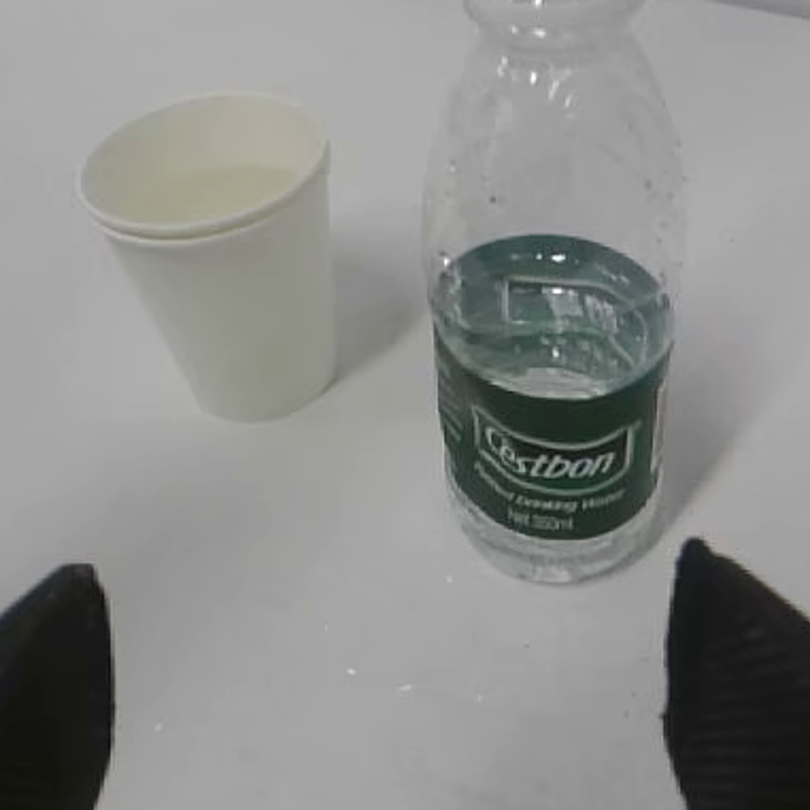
Prompt: 3 centimetres wide hole, the cup pass or not
Write 1 for yes and 0 for no.
Response: 0

Prompt: Can you estimate how long the cup is, in cm? Tell me briefly.
Response: My estimate is 10.4 centimetres.

Prompt: Quick one: the cup or the bottle, which is farther out from the camera? Tell me briefly.
Response: I think the cup.

